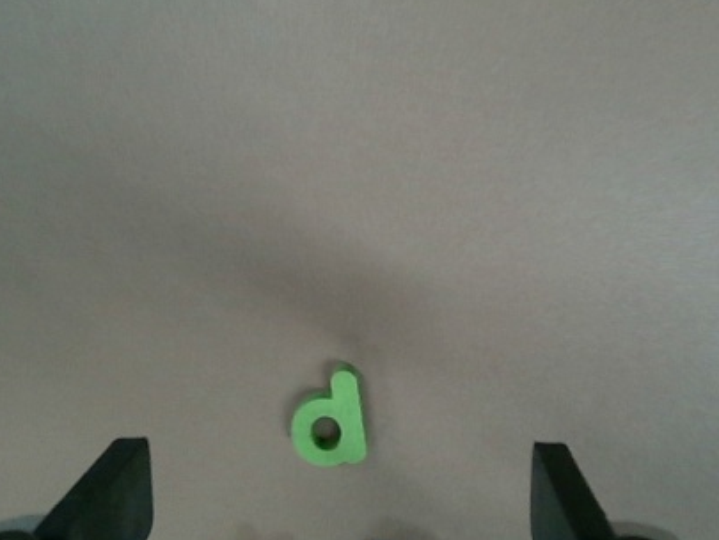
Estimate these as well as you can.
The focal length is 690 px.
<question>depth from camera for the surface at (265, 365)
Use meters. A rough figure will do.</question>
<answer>0.24 meters</answer>
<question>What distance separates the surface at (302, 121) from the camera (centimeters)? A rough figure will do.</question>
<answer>22 centimeters</answer>
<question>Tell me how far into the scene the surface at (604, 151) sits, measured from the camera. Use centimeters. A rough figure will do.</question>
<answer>22 centimeters</answer>
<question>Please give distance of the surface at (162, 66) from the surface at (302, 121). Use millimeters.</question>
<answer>49 millimeters</answer>
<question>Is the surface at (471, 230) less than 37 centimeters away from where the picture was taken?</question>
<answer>yes</answer>
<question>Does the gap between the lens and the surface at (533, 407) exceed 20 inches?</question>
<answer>no</answer>
